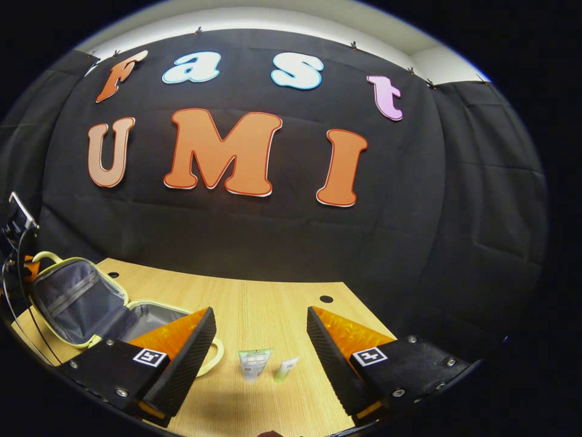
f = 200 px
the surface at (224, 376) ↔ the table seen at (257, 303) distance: 0.32 m
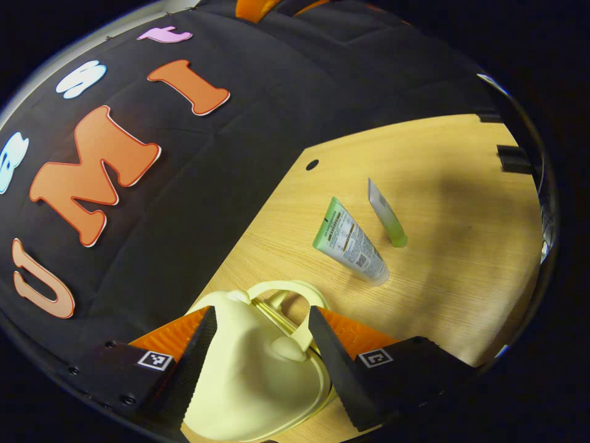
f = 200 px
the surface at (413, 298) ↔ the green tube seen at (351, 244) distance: 0.13 m
